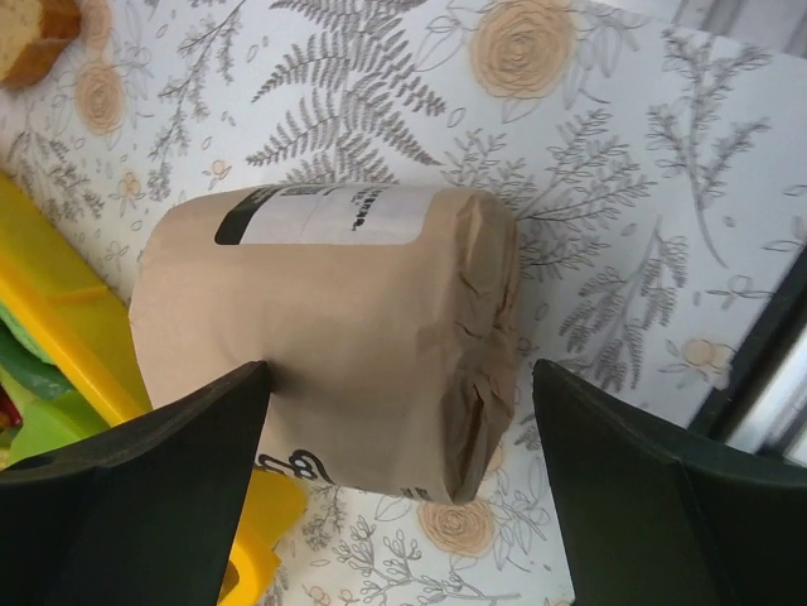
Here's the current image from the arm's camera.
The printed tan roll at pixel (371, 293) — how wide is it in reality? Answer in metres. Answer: 0.125 metres
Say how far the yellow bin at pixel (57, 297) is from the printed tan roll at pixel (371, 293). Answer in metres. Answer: 0.216 metres
